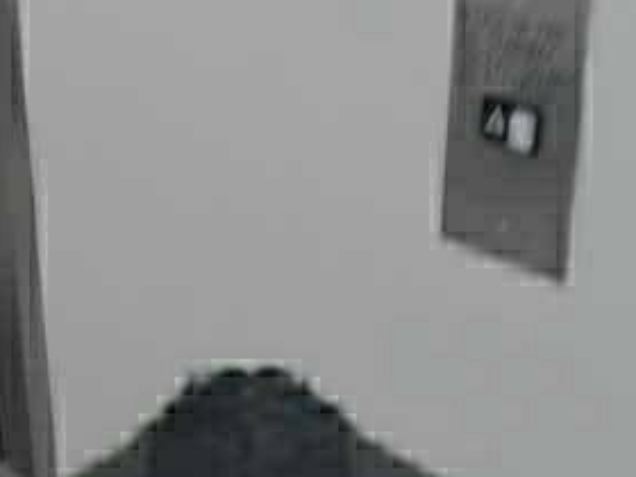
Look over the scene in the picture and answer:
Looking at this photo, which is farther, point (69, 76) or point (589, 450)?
point (69, 76)

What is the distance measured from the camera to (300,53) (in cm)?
109.6

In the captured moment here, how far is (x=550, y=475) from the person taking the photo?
101.3 centimetres

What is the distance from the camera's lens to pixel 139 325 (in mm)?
1357

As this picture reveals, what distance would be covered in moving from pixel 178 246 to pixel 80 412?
11.36 inches

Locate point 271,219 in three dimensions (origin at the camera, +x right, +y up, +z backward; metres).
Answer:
(-0.037, 0.015, -1.172)

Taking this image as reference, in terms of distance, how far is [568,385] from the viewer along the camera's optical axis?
3.220 feet

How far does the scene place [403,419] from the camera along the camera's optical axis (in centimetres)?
111.4

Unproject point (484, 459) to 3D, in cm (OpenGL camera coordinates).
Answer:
(12.0, -16.0, -105.8)

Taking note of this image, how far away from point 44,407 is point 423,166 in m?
0.648

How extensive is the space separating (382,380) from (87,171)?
0.389m

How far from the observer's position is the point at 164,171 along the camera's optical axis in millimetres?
1263

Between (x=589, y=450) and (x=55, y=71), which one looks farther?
(x=55, y=71)

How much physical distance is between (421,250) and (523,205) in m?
0.106

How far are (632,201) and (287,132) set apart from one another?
31.7 centimetres

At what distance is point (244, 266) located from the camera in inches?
47.77

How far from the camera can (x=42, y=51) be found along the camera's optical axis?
4.464 ft

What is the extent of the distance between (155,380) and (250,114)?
31.6 cm

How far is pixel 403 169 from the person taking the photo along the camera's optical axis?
1.049m

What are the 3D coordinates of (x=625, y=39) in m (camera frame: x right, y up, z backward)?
(0.182, 0.118, -0.883)
